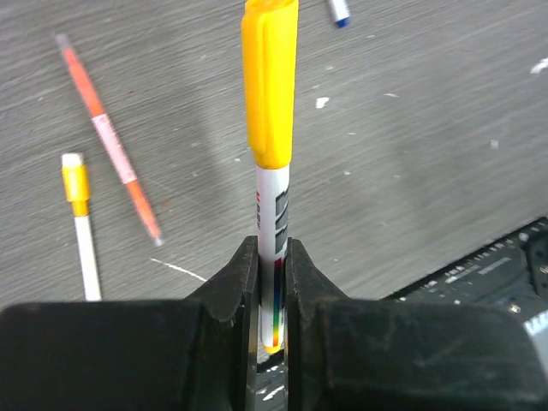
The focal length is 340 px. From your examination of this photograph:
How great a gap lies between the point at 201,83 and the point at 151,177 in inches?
3.08

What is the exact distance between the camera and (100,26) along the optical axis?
0.22m

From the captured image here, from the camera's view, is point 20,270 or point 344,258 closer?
point 20,270

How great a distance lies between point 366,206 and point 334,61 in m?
0.12

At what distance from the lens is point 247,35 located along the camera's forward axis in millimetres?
73

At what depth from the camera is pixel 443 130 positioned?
0.30 m

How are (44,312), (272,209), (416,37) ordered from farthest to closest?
(416,37) → (272,209) → (44,312)

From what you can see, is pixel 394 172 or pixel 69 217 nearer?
pixel 69 217

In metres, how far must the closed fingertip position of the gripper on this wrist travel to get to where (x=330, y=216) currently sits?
0.15

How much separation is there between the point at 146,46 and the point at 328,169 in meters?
0.16

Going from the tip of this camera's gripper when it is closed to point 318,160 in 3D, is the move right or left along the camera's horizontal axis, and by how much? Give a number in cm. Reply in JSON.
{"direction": "right", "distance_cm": 3.9}

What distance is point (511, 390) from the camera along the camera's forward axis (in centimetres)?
3.0

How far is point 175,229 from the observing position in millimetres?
259

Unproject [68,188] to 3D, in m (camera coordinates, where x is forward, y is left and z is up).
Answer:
(0.224, 0.139, 0.012)

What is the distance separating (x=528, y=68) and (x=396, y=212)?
0.19m

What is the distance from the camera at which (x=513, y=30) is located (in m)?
0.30

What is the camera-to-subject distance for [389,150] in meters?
0.29

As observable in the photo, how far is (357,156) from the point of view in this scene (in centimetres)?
28.7

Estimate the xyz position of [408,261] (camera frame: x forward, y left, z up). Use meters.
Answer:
(0.321, -0.128, -0.052)

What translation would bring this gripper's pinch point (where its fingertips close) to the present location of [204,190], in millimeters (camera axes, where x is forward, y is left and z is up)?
(110, 52, 30)

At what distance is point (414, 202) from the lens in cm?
31.1

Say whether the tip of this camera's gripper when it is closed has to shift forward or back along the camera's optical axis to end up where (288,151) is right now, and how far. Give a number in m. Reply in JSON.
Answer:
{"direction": "back", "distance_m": 0.057}

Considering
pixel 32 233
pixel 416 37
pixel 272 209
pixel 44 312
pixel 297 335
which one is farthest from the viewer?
pixel 416 37

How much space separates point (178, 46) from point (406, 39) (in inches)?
7.34

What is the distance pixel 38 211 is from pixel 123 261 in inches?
2.64

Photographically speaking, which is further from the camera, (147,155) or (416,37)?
(416,37)

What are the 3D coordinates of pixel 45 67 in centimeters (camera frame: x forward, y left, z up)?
(21.8, 15.0, 9.2)
